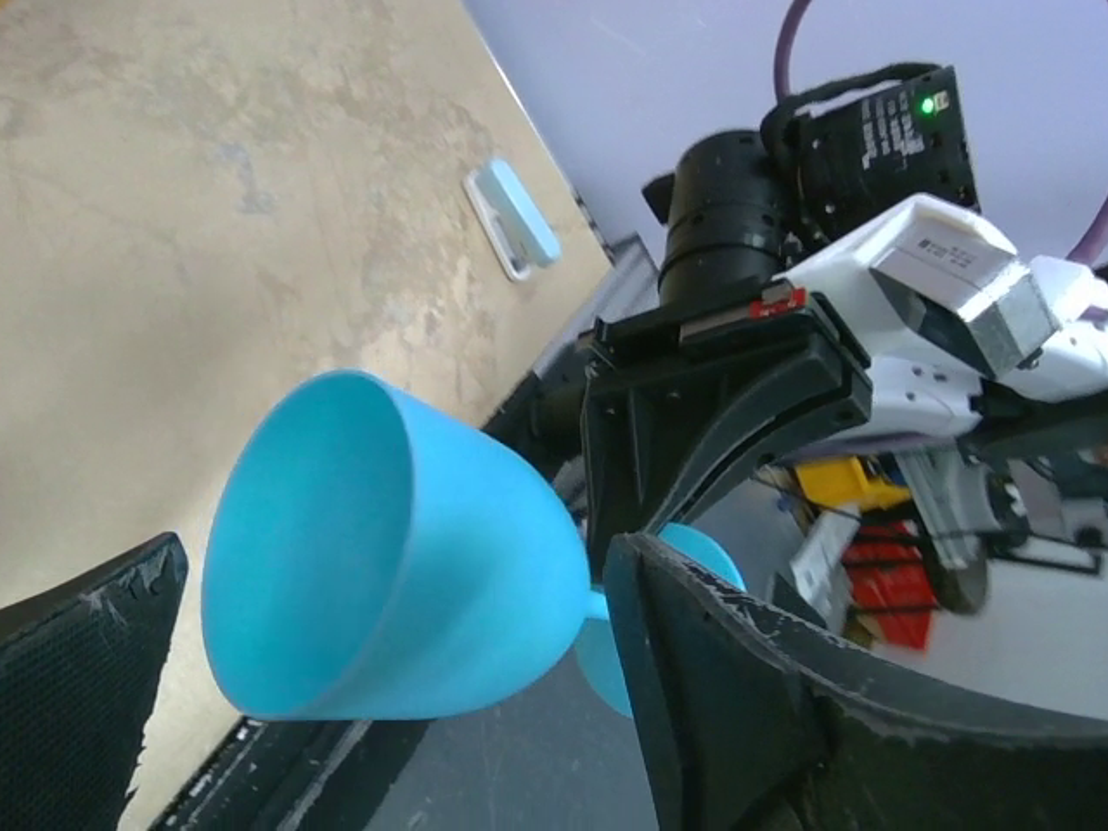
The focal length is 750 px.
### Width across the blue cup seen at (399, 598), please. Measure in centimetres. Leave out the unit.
9.7

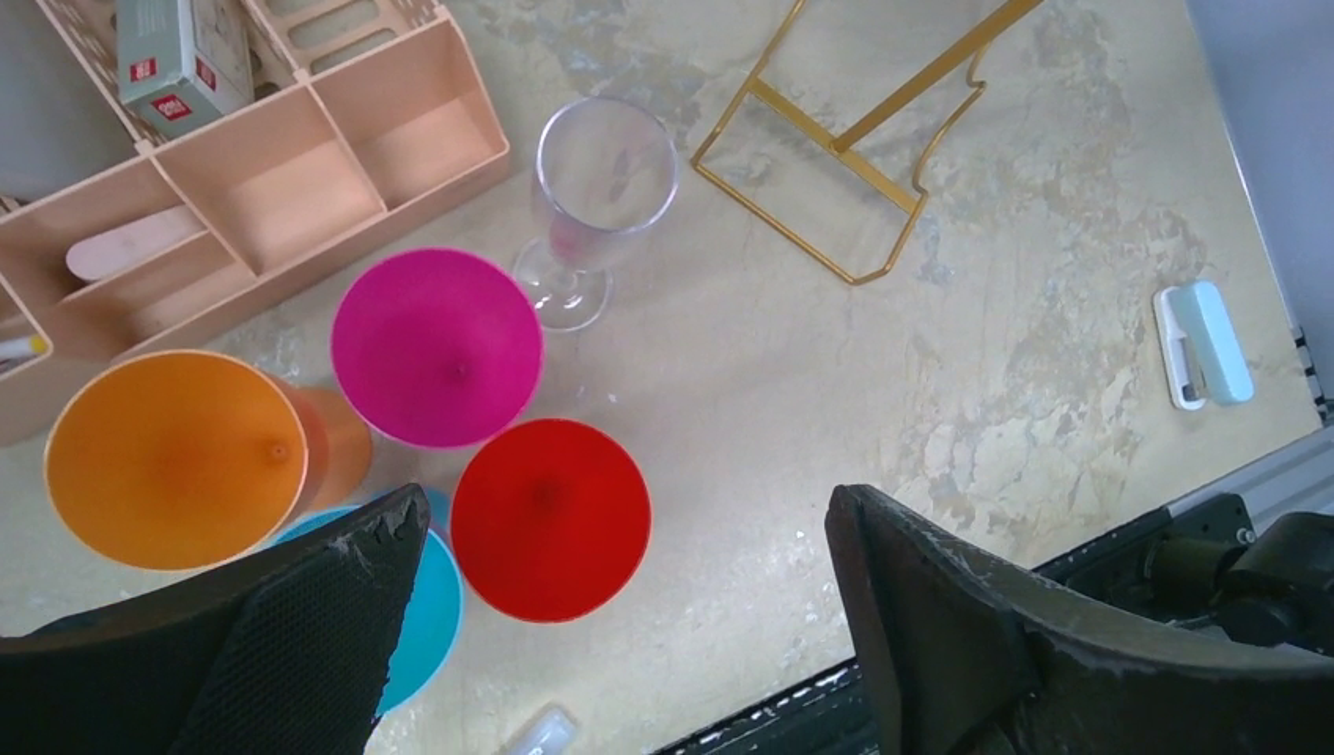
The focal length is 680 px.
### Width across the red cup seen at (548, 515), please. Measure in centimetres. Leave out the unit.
8.2

